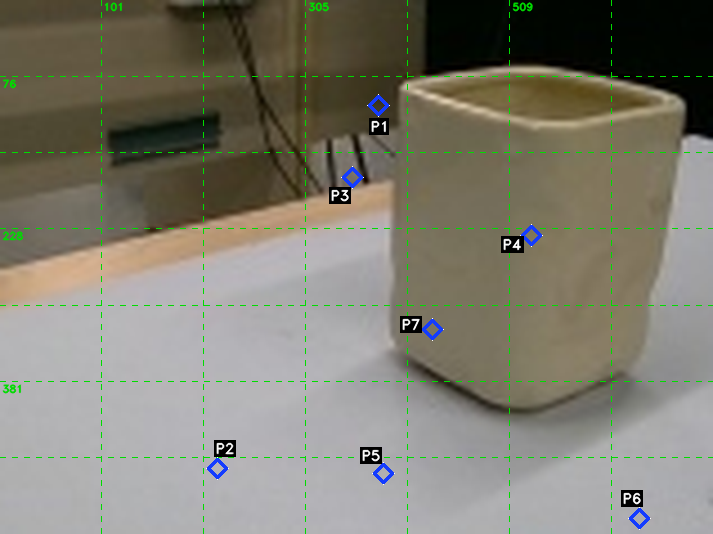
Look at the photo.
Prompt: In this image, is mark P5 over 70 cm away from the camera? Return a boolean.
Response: False

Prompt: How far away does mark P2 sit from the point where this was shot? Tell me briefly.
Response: It's roughly 31.7 cm from the lens.

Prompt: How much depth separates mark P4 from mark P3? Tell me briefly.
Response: It's 165.2 cm farther away.

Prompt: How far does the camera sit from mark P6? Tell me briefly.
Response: Roughly 29.9 cm.

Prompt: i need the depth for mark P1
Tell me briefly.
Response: The camera is 189.3 cm from mark P1.

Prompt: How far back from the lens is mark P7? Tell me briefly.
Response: Somewhere near 36.4 cm.

